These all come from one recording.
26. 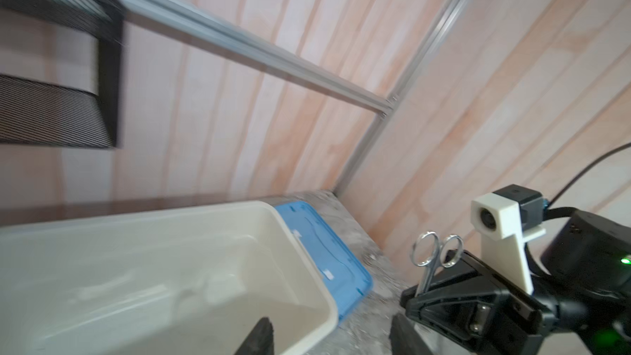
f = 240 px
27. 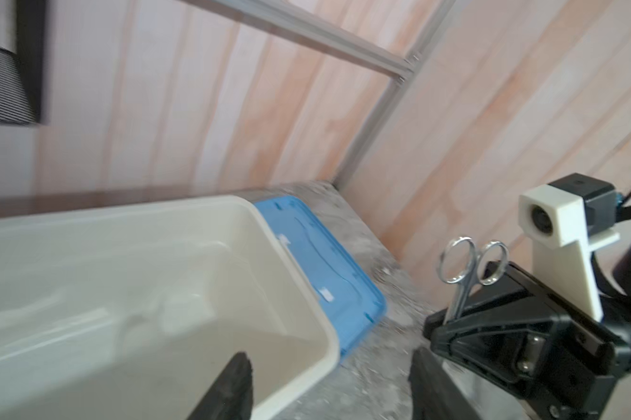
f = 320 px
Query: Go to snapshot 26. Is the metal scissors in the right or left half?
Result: right
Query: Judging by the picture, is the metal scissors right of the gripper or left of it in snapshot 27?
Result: right
